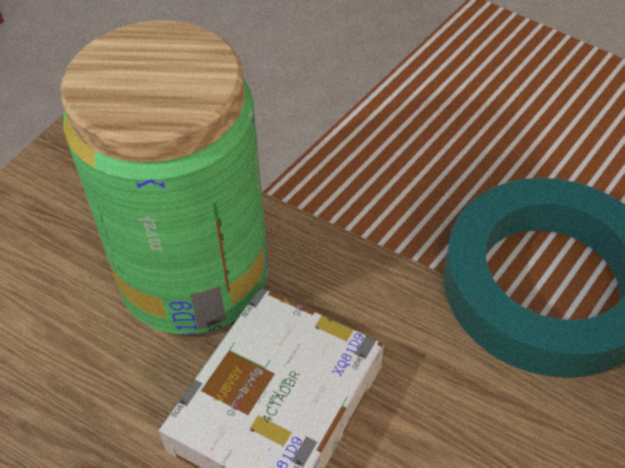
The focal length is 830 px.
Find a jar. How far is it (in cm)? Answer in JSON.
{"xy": [170, 171], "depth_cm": 34.0}
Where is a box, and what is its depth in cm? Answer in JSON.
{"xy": [273, 390], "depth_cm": 39.3}
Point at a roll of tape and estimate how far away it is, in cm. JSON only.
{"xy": [511, 321], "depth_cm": 41.6}
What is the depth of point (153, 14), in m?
2.025
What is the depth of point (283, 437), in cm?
37.8
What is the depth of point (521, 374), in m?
0.425
